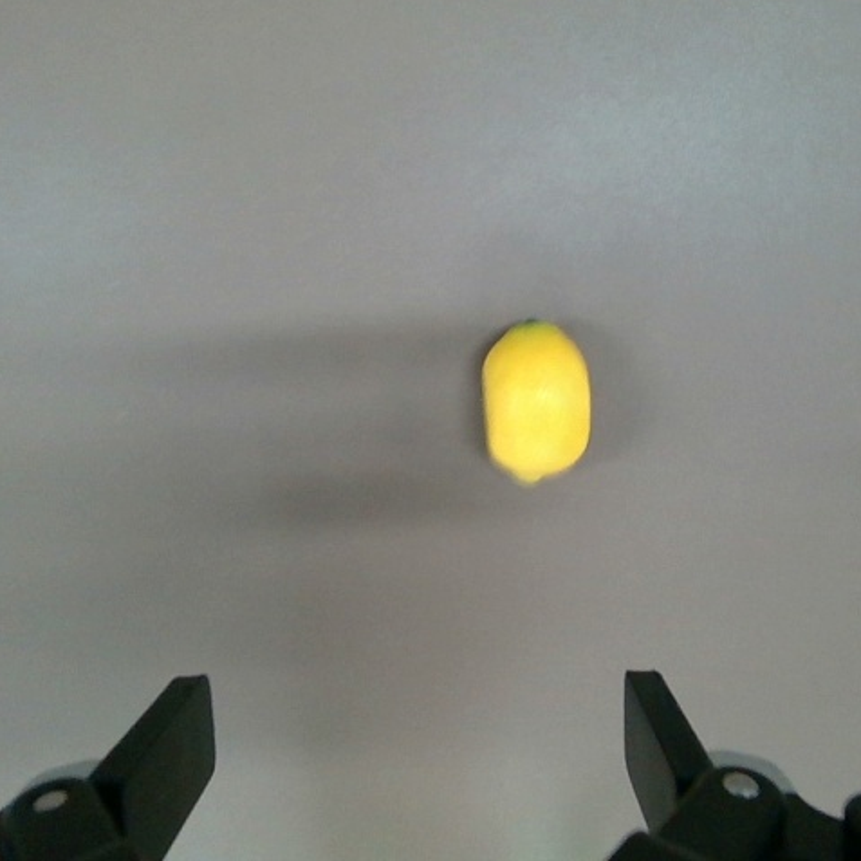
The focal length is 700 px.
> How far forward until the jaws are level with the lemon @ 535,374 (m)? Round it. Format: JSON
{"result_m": 0.22}
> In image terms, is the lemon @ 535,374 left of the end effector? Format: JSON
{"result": false}
